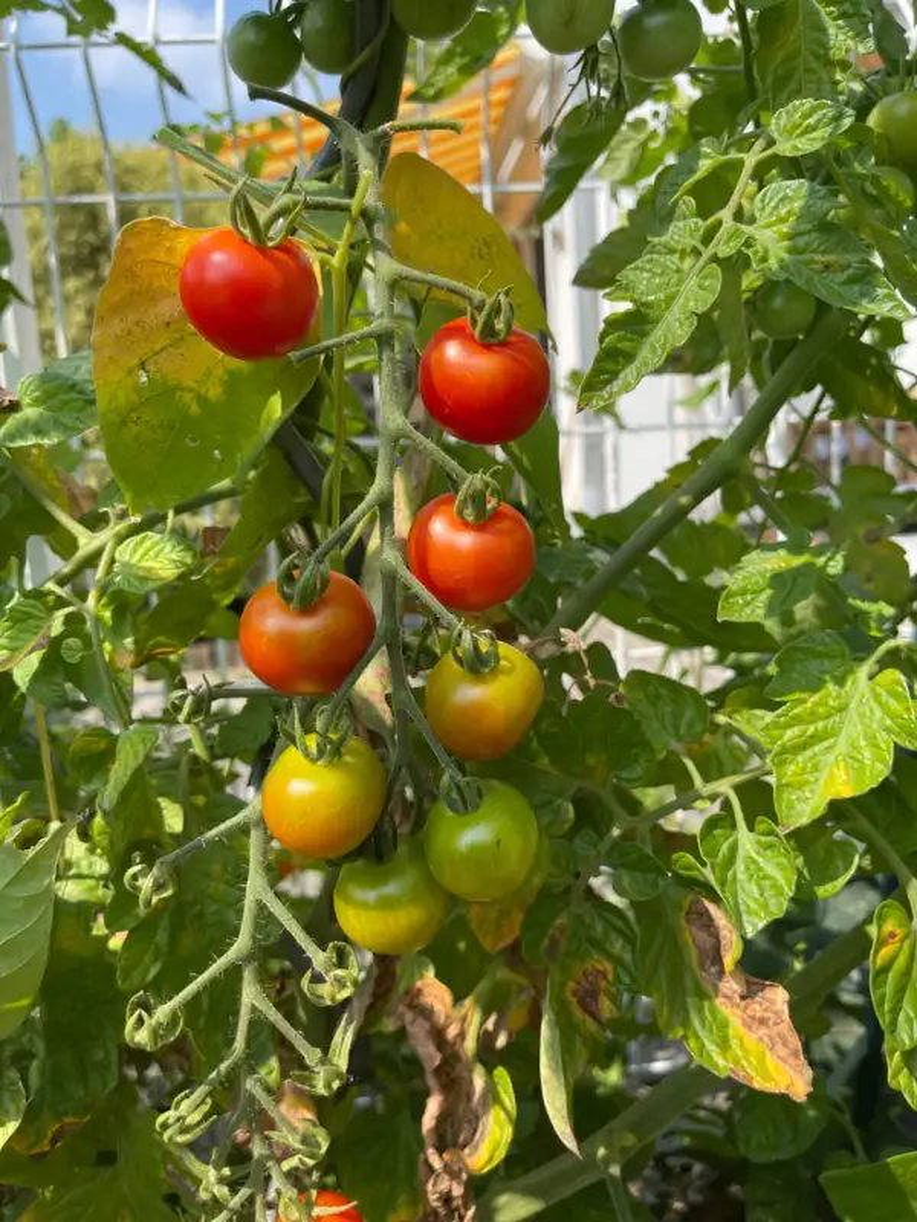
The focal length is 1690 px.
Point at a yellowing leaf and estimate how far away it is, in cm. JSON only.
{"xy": [174, 379], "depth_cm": 36.2}
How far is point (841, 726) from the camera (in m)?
0.389
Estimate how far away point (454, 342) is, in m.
0.334
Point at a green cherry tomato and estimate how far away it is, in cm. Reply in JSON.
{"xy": [483, 845], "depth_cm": 33.8}
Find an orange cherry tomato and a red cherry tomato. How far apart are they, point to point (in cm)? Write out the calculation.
Orange cherry tomato: at (306, 637), depth ≈ 32.4 cm
Red cherry tomato: at (248, 295), depth ≈ 31.8 cm
Gap in the image plane ≈ 6.5 cm
Depth gap = 32.4 − 31.8 = 0.6 cm
Straight-line distance = √(gap in the image plane² + depth gap²) = √(6.5² + 0.6²) = 6.5 cm
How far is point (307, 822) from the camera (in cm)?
32.9
